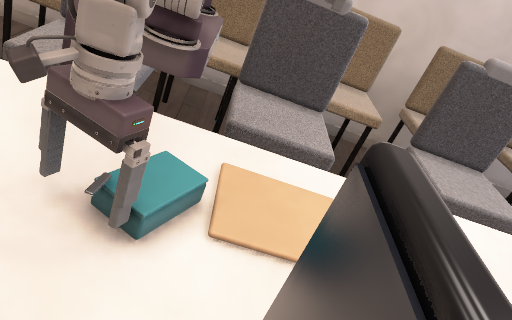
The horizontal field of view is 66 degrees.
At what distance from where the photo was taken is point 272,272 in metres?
0.55

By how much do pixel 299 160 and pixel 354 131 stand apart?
5.773ft

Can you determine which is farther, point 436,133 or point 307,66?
point 436,133

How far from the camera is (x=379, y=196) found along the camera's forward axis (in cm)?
19.1

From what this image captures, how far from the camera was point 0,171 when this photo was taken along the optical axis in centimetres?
52.1

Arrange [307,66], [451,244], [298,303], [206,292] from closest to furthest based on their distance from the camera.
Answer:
[451,244]
[298,303]
[206,292]
[307,66]

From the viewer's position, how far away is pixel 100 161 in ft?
2.01

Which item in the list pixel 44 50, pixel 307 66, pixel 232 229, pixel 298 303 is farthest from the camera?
pixel 307 66

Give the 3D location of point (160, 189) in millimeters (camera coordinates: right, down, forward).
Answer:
(-130, 40, 535)

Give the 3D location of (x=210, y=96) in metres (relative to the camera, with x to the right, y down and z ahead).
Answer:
(-0.335, -0.467, 2.887)

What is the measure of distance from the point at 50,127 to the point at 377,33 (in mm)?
2171

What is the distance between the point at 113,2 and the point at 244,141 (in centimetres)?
112.4

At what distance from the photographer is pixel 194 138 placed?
77.9 cm

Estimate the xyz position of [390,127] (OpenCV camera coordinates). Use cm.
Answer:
(106.7, -25.8, 311.2)

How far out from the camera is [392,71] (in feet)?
9.46

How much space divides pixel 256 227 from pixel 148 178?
0.18 metres

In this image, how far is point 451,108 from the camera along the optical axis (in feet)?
5.94

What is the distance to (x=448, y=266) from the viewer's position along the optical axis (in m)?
0.14

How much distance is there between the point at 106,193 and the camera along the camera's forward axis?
505 mm

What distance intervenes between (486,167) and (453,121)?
337mm

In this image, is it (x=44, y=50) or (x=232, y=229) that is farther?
(x=44, y=50)

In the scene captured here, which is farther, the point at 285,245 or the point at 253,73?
the point at 253,73

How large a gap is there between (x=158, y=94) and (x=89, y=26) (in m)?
1.81
